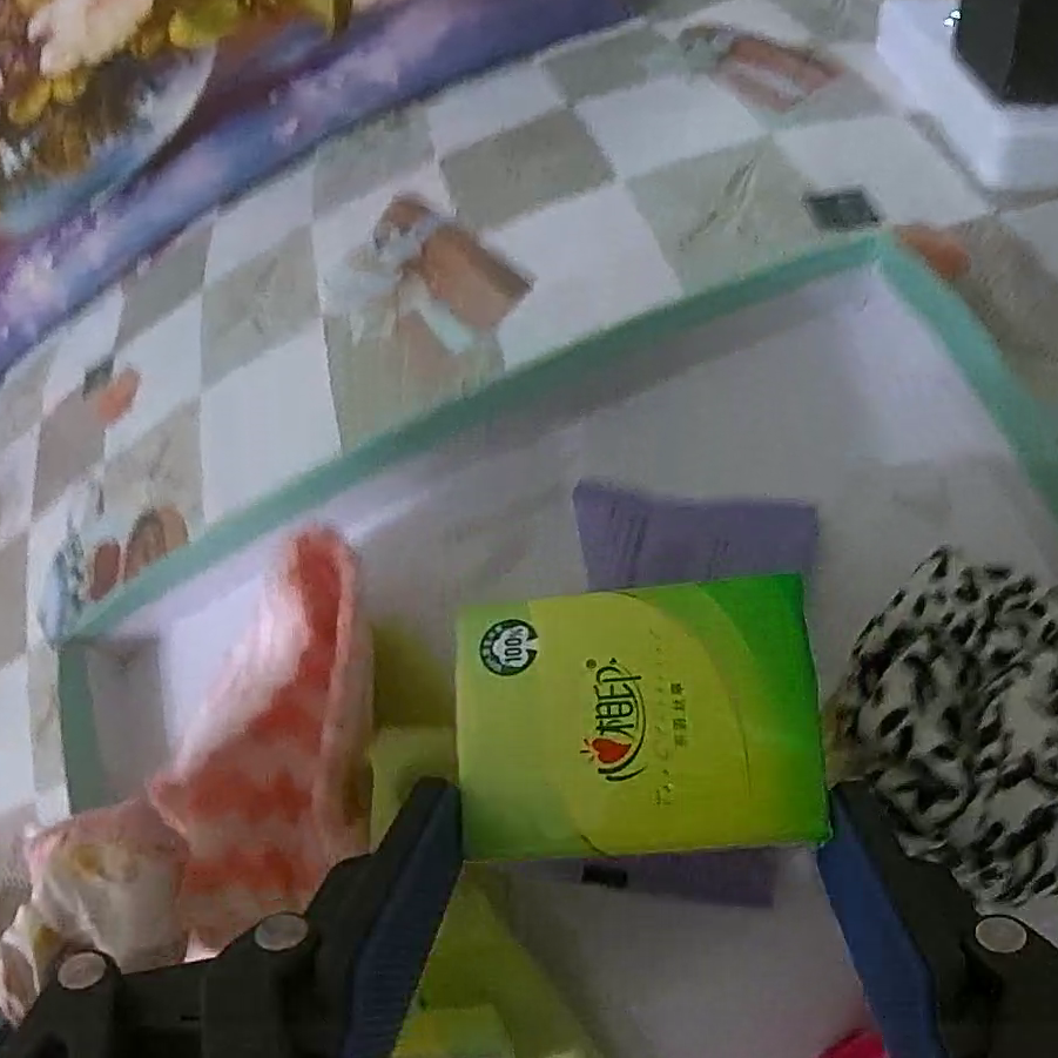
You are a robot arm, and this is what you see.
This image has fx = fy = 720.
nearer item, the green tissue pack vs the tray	the green tissue pack
